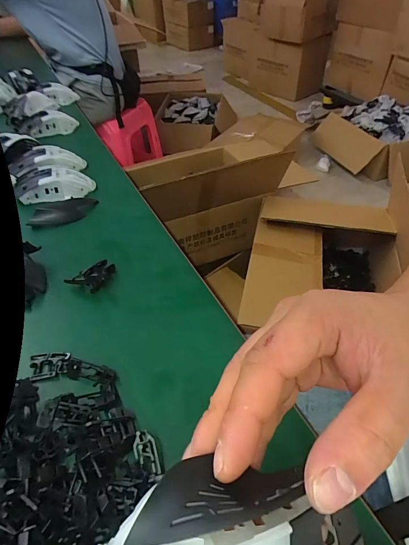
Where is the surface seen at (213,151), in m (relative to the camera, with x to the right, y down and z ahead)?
(0.034, -0.435, 1.242)

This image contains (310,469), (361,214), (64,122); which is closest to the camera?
(310,469)

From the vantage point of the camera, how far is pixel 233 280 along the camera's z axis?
1.075 m

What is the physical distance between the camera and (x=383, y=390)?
6.00 inches

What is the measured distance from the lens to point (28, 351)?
323 mm

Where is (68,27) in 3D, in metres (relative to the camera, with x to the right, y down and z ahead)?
(-0.403, -0.728, 1.027)

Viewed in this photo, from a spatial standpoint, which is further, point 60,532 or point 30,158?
point 30,158

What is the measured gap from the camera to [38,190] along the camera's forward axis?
484mm

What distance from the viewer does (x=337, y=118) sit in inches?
75.06

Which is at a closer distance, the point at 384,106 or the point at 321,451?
the point at 321,451

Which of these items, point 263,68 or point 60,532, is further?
point 263,68

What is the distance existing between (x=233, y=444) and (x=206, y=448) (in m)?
0.020

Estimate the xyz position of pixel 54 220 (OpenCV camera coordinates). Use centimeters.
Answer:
(-19.9, -6.9, 45.9)

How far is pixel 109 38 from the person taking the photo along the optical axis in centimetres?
112.9

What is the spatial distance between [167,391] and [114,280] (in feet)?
0.502

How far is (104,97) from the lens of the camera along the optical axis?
1.164 meters

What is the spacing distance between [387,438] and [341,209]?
96.7cm

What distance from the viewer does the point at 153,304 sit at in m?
0.378

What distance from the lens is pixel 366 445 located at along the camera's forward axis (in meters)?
0.138

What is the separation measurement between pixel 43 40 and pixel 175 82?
3.926ft

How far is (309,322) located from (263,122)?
73.26 inches

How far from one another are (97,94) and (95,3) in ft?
0.810

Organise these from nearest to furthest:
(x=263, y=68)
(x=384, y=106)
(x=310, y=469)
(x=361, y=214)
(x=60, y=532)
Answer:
1. (x=310, y=469)
2. (x=60, y=532)
3. (x=361, y=214)
4. (x=384, y=106)
5. (x=263, y=68)
